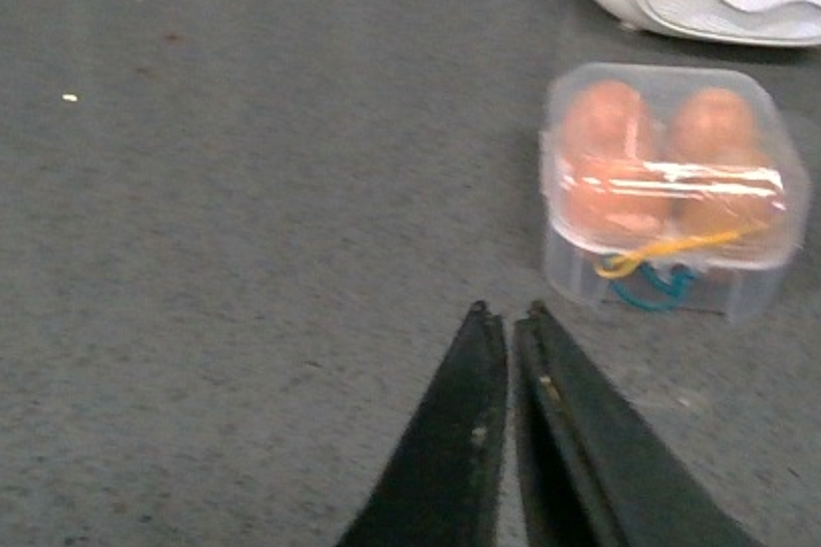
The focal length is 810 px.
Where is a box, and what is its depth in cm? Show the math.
Position in the image: (672, 170)
Opposite edges: (542, 183), (808, 198)
Span in the image = √((808 - 542)² + (198 - 183)²) = 266 px
True span ≈ 10.1 cm
Distance from the camera = focal length · true span / span in the image = 810 · 10.1 / 266 = 30.8 cm
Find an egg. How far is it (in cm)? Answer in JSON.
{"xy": [713, 124], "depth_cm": 34.4}
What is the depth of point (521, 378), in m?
0.09
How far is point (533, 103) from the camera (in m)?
0.47
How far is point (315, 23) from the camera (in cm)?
54.9
